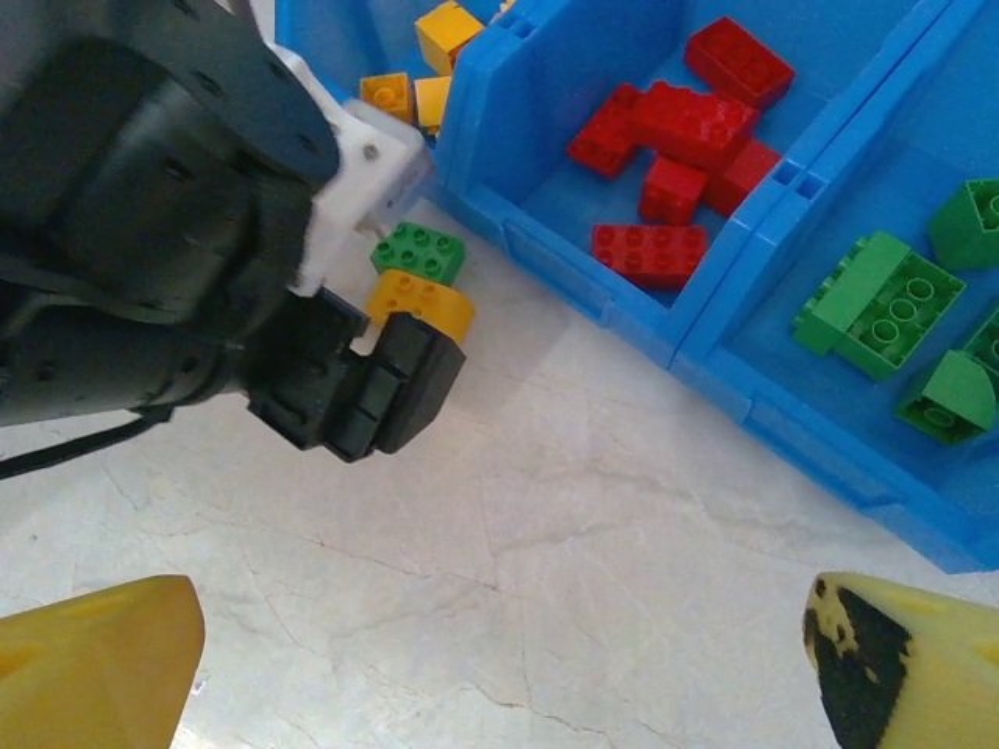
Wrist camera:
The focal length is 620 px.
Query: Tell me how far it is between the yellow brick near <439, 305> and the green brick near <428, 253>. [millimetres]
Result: 36mm
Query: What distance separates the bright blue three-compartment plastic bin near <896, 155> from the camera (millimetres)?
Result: 368mm
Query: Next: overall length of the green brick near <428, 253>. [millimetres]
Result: 54mm
